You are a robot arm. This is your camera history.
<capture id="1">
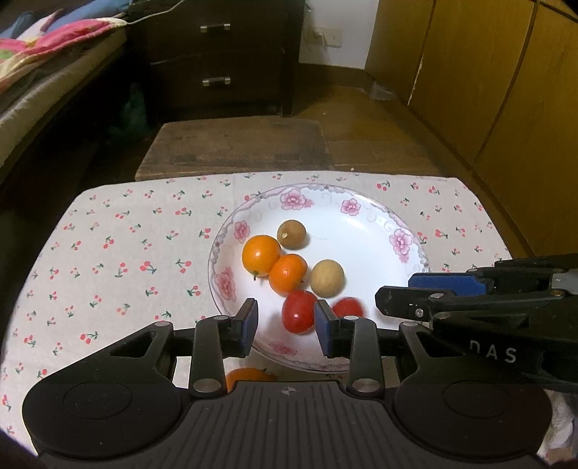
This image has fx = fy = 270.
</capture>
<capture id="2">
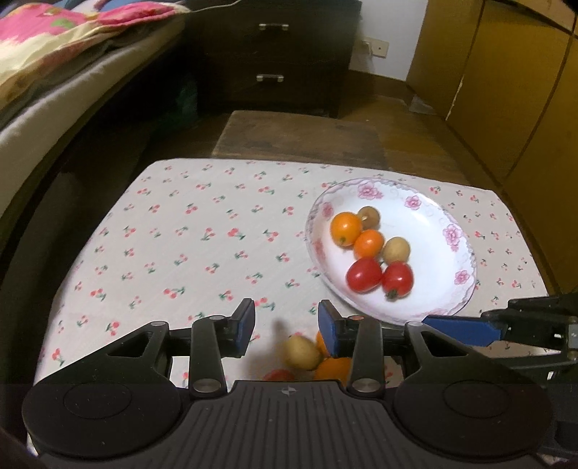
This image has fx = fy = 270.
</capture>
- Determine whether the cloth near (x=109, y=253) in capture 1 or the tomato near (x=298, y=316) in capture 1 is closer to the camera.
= tomato
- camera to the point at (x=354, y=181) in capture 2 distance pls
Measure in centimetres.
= 30.1
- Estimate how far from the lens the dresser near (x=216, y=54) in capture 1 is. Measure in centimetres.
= 69.1
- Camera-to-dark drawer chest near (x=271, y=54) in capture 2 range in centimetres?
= 74.8
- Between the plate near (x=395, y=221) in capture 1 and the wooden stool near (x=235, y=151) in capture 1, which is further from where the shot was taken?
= wooden stool
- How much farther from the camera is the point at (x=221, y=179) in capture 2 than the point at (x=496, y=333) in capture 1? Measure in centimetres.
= 27.0
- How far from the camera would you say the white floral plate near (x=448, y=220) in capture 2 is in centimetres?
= 27.7
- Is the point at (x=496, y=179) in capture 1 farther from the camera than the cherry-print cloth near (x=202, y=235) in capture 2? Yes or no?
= Yes.
